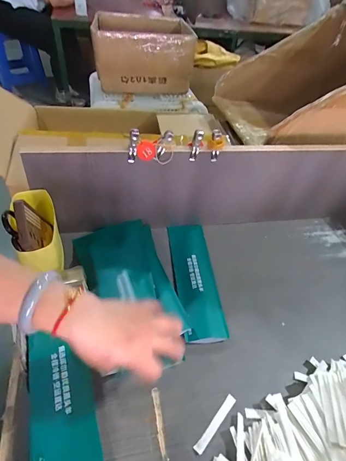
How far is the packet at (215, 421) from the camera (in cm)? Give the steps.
Edge pixels: (233, 397), (196, 452)
Real size ≈ 9.7 cm
Size in the image = √((233 - 196)² + (452 - 397)²) = 66 px
Focal length ≈ 310 px
Distance = focal length · real size / size in the image = 310 · 9.7 / 66 = 45.6 cm
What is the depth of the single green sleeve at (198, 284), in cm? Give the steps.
Edge pixels: (184, 225), (209, 343)
Real size ≈ 24.1 cm
Size in the image = √((209 - 184)² + (343 - 225)²) = 121 px
Distance = focal length · real size / size in the image = 310 · 24.1 / 121 = 61.7 cm
